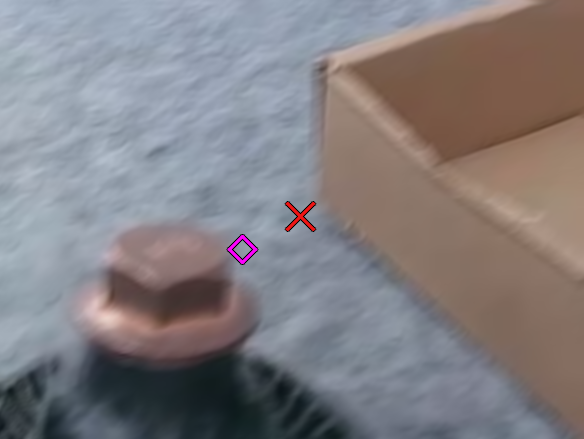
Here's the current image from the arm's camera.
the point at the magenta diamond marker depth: 23.5 cm
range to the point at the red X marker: 24.6 cm
